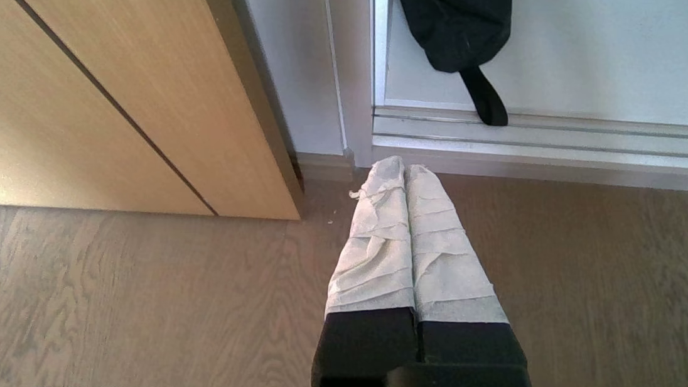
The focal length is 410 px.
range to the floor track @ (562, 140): 27.5 inches.
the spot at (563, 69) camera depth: 29.8 inches.
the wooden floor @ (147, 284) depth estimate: 27.5 inches.
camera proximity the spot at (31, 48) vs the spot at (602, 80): The spot at (31, 48).
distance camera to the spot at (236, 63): 14.7 inches.
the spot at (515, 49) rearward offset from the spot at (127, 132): 11.6 inches.
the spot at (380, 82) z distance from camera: 28.2 inches.
